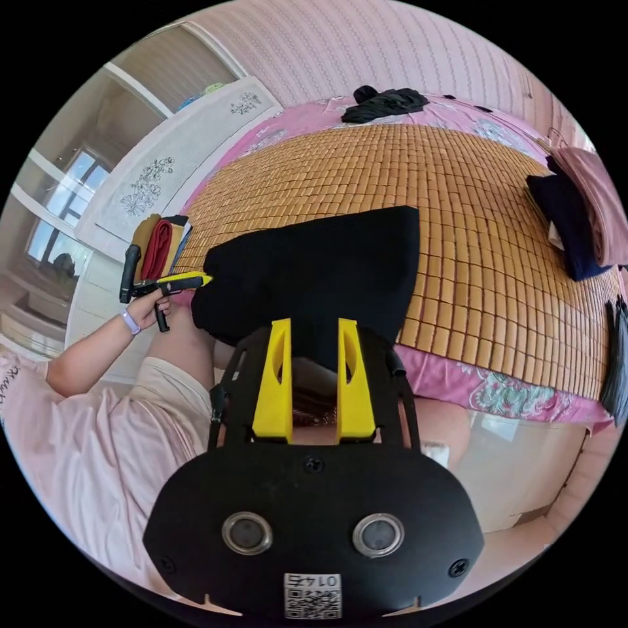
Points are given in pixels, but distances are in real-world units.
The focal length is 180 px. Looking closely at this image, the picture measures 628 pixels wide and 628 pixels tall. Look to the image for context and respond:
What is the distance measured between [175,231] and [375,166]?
83.4 cm

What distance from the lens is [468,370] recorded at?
0.787 ft

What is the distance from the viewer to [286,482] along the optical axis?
0.039m

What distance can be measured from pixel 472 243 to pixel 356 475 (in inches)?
17.48

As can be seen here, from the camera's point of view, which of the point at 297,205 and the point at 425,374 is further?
the point at 297,205

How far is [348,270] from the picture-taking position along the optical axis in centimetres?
33.0

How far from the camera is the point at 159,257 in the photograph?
24.02 inches

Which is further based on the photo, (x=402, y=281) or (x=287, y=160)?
(x=287, y=160)

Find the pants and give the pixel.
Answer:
(314, 268)

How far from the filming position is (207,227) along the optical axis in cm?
66.5

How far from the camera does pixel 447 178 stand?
336 mm

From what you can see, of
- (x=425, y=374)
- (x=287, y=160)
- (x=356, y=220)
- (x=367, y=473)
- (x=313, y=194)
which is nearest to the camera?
(x=367, y=473)

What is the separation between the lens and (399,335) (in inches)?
11.59

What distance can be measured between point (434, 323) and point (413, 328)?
0.123 ft

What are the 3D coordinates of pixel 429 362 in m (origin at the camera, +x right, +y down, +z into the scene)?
(0.192, 0.071, 0.270)

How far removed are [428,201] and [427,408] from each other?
0.453 meters

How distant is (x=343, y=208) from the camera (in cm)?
41.0

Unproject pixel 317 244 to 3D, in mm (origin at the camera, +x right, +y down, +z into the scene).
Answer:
(4, -162, 374)
